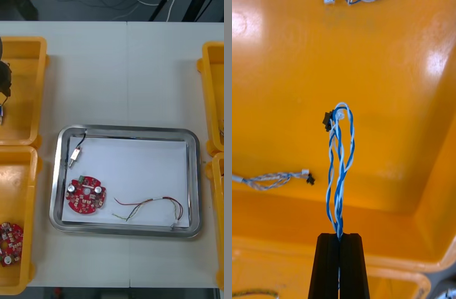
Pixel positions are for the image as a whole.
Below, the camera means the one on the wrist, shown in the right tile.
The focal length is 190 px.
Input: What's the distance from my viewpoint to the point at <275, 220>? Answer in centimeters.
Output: 20.5 centimeters.
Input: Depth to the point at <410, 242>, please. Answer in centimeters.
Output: 20.7 centimeters.
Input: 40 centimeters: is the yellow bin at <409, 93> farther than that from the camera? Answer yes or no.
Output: No.
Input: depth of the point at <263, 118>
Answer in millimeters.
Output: 197 millimeters.
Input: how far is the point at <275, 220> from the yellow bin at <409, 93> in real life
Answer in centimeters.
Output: 19.7 centimeters.
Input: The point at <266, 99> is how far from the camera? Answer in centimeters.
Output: 19.0 centimeters.
